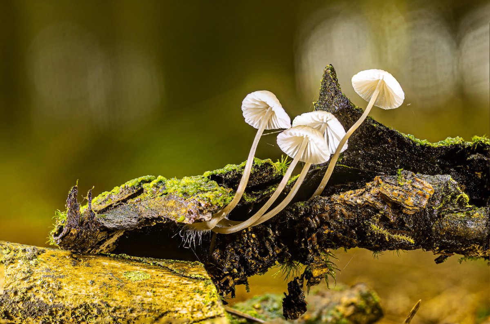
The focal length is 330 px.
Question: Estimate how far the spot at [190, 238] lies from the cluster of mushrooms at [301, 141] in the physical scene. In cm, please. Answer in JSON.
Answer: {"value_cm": 3.6}

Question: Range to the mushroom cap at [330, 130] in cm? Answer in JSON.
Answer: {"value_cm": 8.6}

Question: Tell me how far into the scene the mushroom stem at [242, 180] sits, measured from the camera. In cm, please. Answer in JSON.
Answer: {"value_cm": 7.7}

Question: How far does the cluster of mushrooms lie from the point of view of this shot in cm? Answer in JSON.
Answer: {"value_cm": 8.0}

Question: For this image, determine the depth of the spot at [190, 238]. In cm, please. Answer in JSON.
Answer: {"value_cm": 8.1}

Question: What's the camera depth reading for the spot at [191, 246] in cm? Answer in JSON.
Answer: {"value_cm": 8.2}

